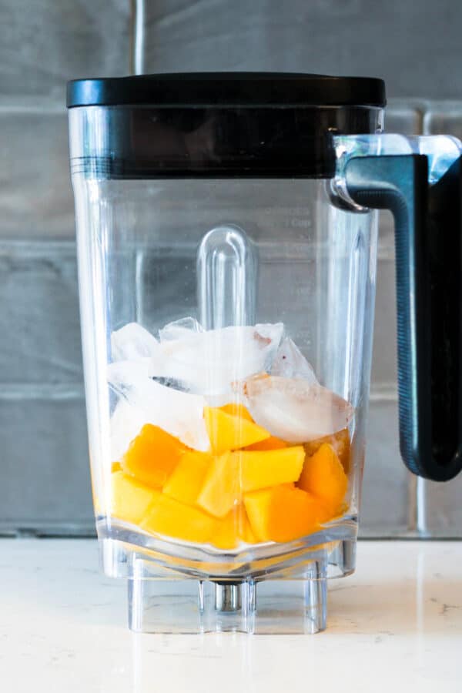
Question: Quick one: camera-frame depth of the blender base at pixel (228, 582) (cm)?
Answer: 84

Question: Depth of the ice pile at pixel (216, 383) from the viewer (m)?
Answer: 0.81

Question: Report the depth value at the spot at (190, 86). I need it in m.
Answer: 0.80

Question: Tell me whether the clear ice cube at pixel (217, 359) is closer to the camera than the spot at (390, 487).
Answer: Yes.

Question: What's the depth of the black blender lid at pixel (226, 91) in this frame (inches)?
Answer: 31

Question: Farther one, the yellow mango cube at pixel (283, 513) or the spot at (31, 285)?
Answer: spot at (31, 285)

